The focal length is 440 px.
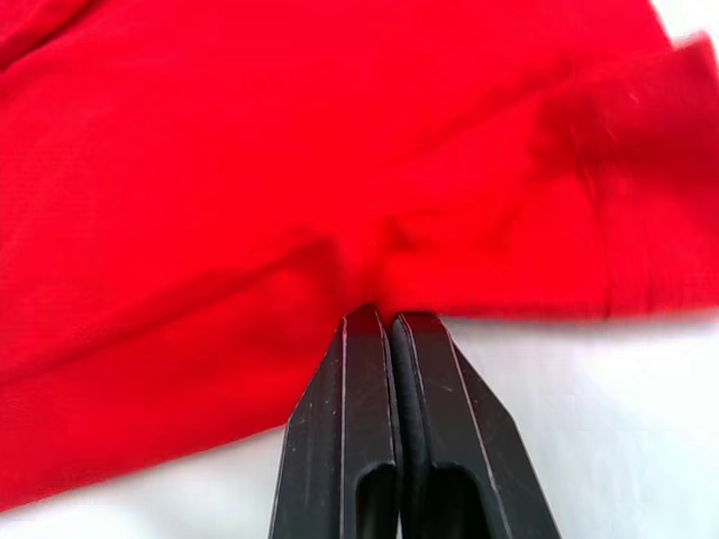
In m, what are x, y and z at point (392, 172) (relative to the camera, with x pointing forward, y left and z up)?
(0.103, -0.008, 0.022)

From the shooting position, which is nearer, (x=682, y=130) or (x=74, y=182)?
(x=682, y=130)

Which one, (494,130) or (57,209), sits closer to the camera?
(494,130)

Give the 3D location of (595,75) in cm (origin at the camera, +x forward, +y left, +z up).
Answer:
(8.9, -4.8, 3.9)

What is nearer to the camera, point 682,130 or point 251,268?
point 682,130

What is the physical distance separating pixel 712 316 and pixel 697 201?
2.1cm

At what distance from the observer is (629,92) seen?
0.278 ft

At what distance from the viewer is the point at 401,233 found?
9.6cm

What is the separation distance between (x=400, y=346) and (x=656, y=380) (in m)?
0.05

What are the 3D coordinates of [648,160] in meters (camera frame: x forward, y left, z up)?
(0.083, -0.055, 0.020)

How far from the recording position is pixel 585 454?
0.08 meters

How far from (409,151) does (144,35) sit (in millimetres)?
112

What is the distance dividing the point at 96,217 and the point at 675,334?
0.16 metres

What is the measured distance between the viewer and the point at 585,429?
8.4 cm

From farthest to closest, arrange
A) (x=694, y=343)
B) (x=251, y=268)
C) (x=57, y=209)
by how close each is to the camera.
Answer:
(x=57, y=209), (x=251, y=268), (x=694, y=343)

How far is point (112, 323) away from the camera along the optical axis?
0.407 ft

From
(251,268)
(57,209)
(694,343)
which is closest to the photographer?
(694,343)

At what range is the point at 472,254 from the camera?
9.1cm

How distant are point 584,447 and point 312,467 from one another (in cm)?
5.7

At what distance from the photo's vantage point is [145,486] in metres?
0.11

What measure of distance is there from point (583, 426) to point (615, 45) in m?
0.08

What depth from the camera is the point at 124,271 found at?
127mm

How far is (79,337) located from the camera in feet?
0.42
